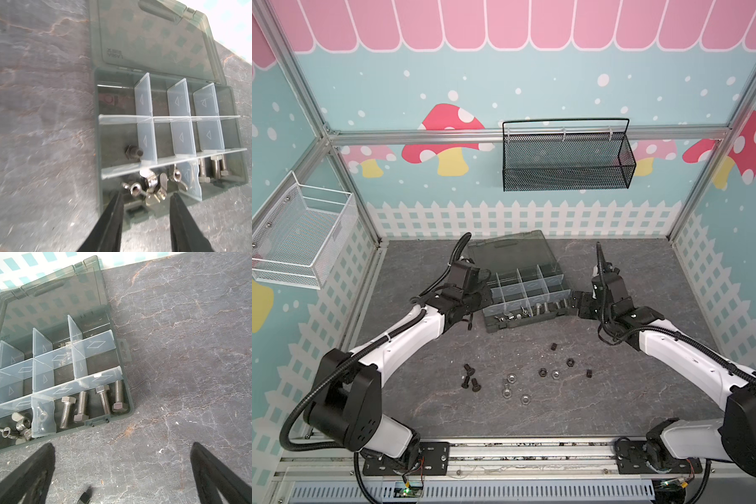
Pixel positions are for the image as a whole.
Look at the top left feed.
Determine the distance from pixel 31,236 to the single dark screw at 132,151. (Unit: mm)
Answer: 153 mm
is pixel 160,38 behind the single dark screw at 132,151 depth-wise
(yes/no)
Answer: Yes
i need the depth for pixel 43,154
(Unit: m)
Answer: 0.204 m
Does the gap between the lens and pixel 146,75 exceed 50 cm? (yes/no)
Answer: No
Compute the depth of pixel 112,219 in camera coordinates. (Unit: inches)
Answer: 3.1 in
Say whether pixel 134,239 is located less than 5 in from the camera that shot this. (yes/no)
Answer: No
